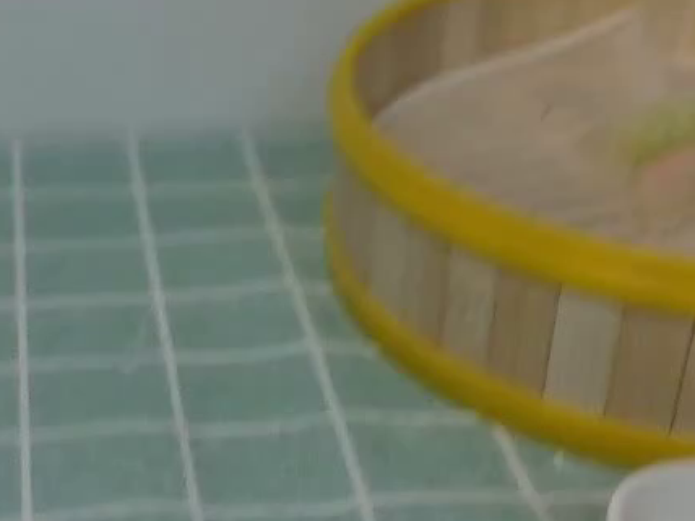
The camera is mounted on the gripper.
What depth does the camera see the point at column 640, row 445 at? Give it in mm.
Approximately 431 millimetres.
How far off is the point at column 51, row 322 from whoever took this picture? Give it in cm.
Maybe 49 centimetres.
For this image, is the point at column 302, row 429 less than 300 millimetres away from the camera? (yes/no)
no
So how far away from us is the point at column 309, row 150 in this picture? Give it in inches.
24 inches, roughly.
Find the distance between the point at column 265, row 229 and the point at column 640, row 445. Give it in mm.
It's about 175 millimetres.
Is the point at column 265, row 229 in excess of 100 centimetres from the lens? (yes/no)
no
